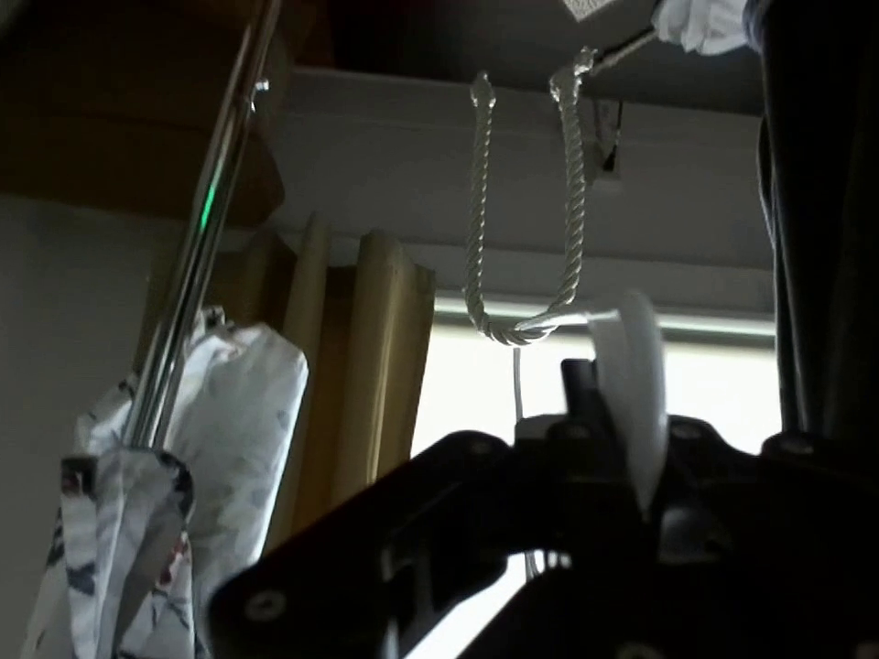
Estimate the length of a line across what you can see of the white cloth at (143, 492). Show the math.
Real size ≈ 12.3 cm
Endpoints: (62, 471), (266, 524)
Size in the image = √((266 − 62)² + (524 − 471)²) = 211 px
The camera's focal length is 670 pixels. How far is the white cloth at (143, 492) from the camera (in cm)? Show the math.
Depth = focal length × real size ÷ size in the image = 670 × 12.3 ÷ 211 = 39.1 cm
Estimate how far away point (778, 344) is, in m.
0.618
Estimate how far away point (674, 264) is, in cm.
158.0
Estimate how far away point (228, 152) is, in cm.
52.0
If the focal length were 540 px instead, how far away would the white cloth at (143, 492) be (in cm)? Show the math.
Depth = focal length × real size ÷ size in the image = 540 × 12.3 ÷ 211 = 31.5 cm
